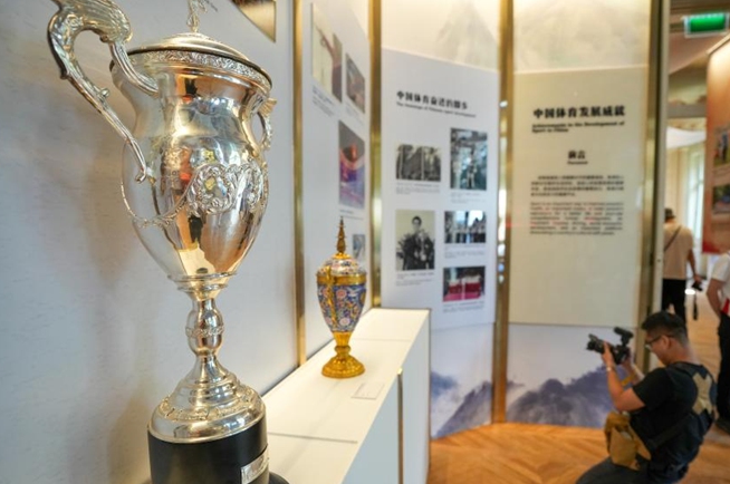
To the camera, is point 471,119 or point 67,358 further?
point 471,119

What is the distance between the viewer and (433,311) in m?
2.32

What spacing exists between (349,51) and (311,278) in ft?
3.54

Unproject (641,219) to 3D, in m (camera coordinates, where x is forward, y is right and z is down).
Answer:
(2.40, 1.83, -0.15)

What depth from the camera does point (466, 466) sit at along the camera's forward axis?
2.08 metres

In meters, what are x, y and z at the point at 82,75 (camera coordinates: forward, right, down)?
(0.38, -0.27, -0.16)

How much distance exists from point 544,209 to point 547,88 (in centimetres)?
80

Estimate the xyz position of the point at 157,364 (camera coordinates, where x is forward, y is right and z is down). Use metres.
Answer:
(0.63, -0.34, 0.21)

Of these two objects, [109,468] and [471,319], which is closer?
[109,468]

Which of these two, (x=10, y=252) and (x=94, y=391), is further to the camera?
(x=94, y=391)

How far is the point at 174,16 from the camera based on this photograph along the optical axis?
2.26ft

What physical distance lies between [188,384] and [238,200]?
25 cm

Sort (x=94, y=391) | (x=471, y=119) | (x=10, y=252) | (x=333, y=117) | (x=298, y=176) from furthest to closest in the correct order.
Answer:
(x=471, y=119)
(x=333, y=117)
(x=298, y=176)
(x=94, y=391)
(x=10, y=252)

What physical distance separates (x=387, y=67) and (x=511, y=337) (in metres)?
1.92

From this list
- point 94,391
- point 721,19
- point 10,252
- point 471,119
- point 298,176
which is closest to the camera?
point 10,252

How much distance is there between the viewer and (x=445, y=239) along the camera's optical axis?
234 centimetres

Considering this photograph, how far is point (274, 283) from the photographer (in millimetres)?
1044

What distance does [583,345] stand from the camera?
2.46m

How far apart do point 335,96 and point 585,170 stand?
1835 millimetres

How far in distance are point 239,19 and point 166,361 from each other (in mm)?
770

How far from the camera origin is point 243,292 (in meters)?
0.90

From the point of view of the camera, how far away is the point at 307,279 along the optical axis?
4.19 feet

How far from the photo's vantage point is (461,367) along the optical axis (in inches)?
94.8
